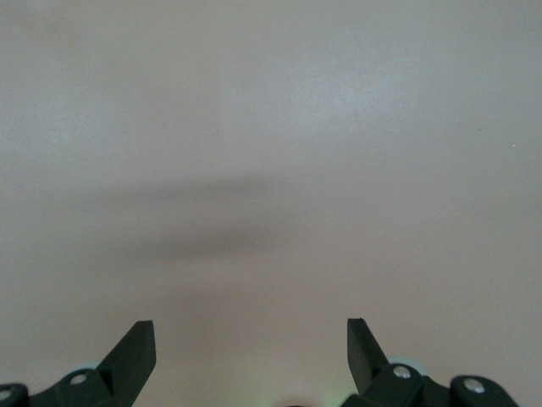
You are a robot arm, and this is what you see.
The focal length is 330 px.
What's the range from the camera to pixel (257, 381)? 26.9in
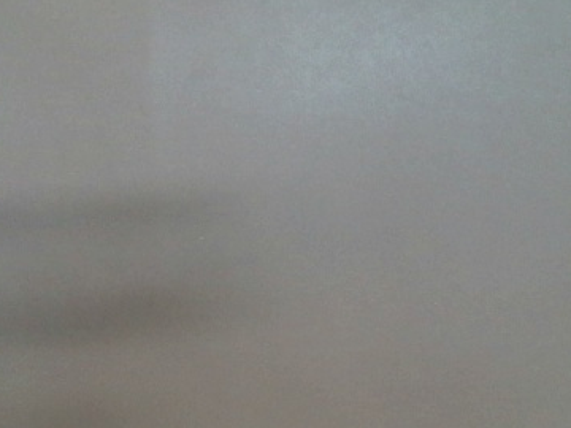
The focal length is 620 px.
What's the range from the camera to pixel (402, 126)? 23.3in
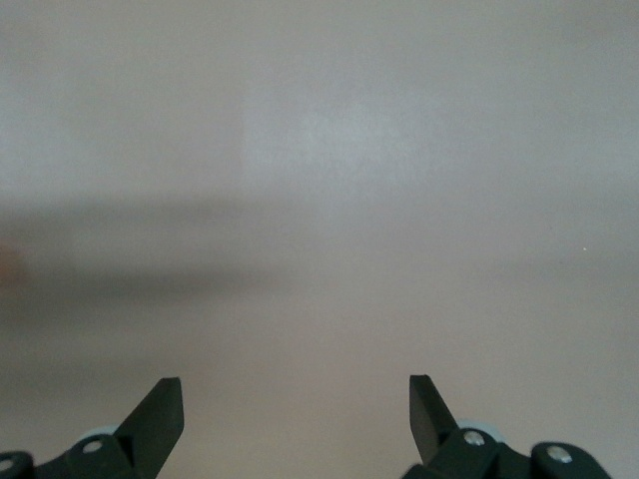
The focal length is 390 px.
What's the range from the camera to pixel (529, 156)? 21.1in
